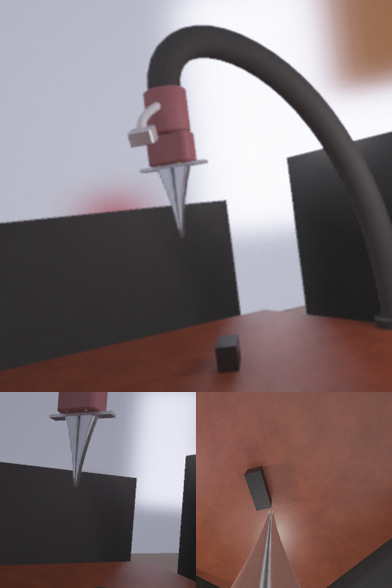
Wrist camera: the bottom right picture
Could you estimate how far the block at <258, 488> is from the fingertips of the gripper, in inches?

7.7 inches.

